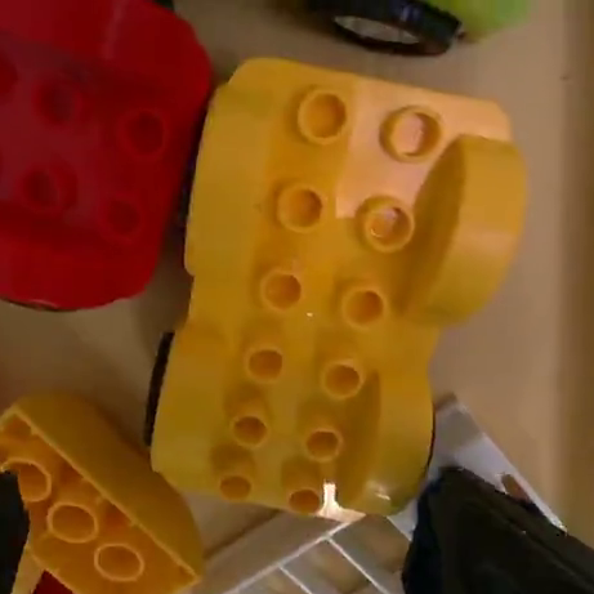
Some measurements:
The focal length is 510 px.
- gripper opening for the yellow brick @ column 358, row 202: 5.2 centimeters
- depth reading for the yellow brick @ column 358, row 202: 9.0 centimeters
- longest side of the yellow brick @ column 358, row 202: 8.8 centimeters
